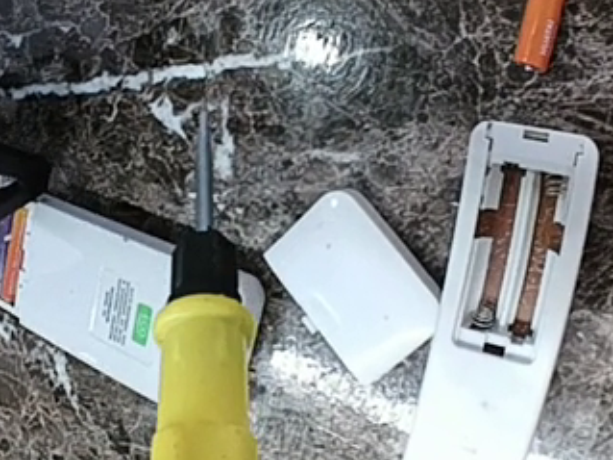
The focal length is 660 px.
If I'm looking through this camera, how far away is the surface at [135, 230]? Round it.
23 cm

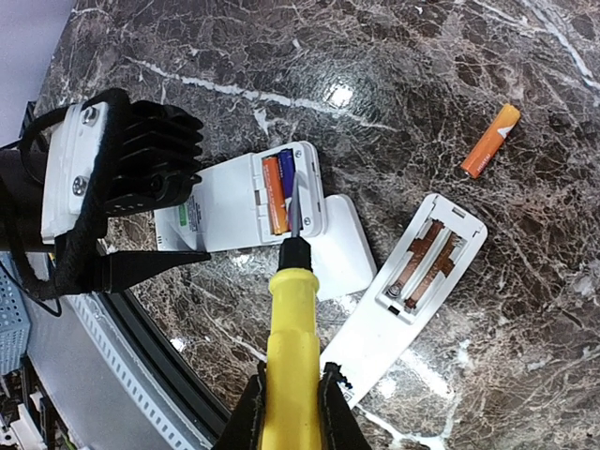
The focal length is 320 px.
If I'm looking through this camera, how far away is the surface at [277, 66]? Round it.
19 cm

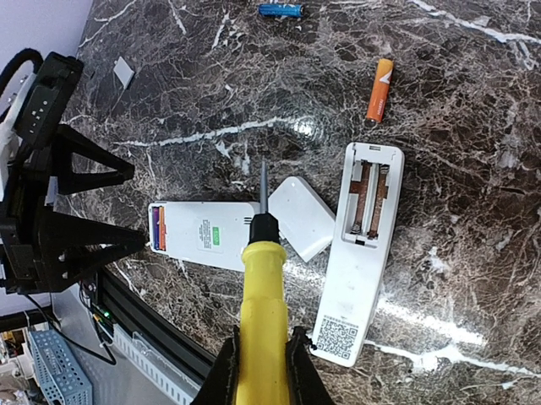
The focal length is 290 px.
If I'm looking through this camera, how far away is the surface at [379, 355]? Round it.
18 cm

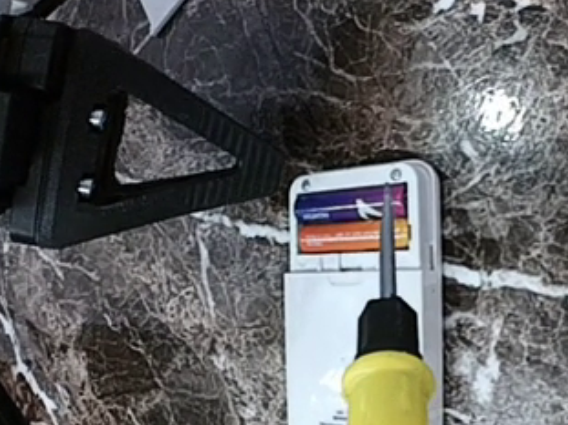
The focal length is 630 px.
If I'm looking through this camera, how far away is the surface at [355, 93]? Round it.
23 cm

